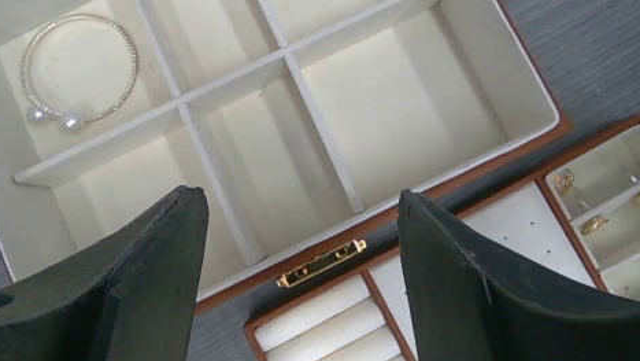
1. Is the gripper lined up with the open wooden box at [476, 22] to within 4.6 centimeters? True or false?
false
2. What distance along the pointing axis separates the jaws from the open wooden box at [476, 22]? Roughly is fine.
approx. 4 inches
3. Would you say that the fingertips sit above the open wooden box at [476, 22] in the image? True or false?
false
